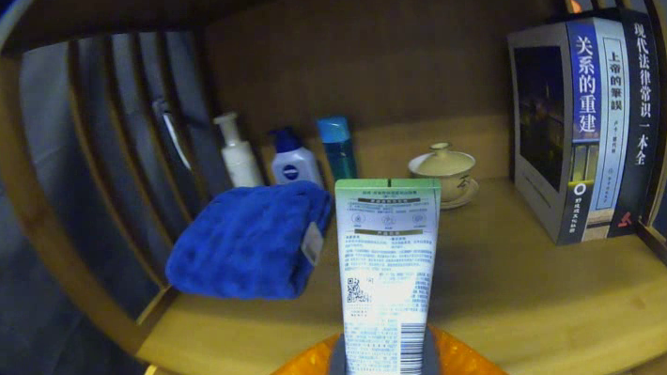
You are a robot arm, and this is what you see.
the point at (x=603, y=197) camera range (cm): 21.1
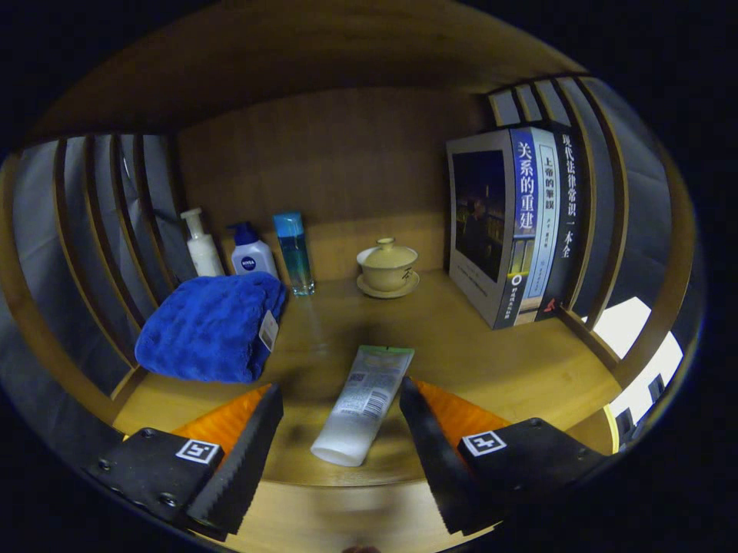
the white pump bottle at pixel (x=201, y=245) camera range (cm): 32.7
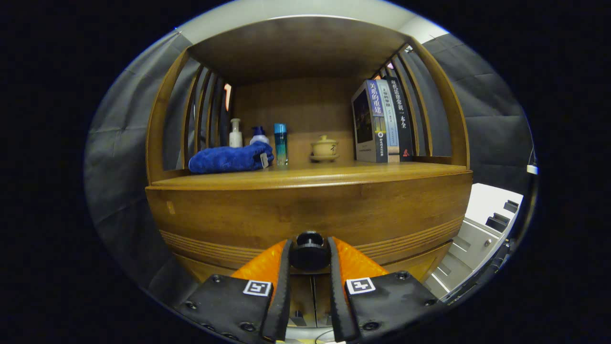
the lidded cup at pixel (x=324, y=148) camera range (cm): 42.5
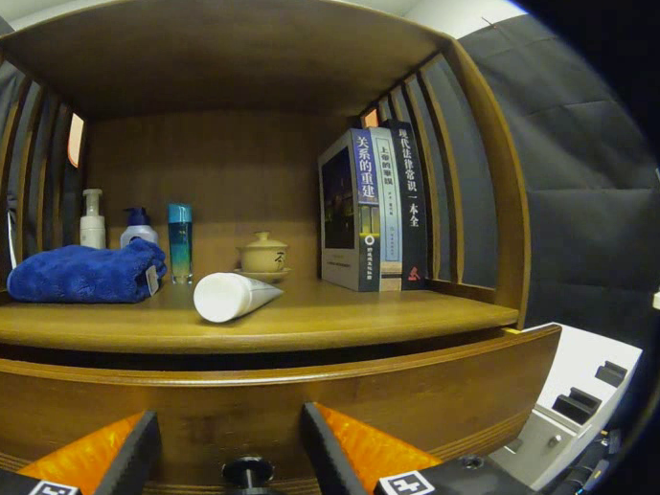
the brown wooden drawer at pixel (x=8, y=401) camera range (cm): 8.0
